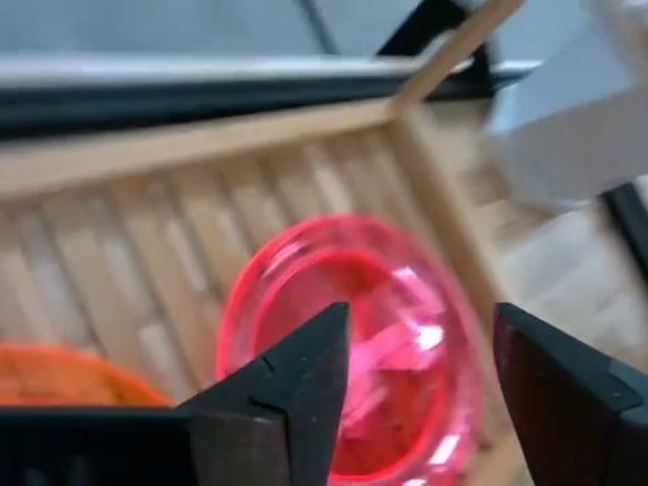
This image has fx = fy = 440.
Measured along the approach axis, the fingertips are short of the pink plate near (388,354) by 12.0 centimetres.
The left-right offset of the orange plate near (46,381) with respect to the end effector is 13.3 centimetres to the left.
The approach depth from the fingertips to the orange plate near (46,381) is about 3.2 centimetres.
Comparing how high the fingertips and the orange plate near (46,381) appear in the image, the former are higher.
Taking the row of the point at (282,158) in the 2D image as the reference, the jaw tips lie below it.
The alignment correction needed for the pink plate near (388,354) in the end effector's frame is 1.0 centimetres to the left and 8.9 centimetres down.
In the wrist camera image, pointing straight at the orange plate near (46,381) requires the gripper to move down.
